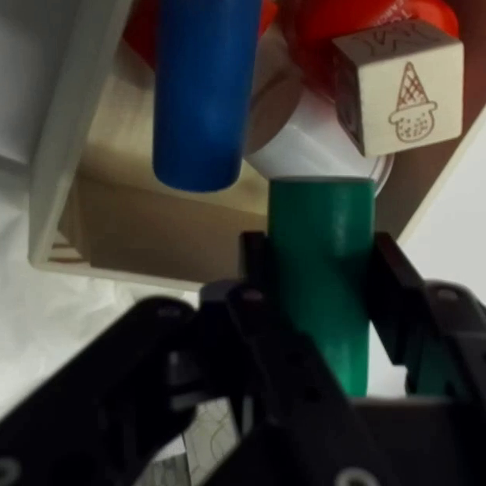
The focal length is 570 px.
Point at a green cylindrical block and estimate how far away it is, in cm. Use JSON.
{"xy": [326, 228], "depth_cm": 15.8}
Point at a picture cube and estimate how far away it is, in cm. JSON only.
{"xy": [412, 95], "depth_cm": 16.7}
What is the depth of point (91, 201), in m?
0.223
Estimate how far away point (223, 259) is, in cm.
22.6
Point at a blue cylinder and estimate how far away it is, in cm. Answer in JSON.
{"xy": [206, 87], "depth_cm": 16.3}
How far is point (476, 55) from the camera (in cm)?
20.2
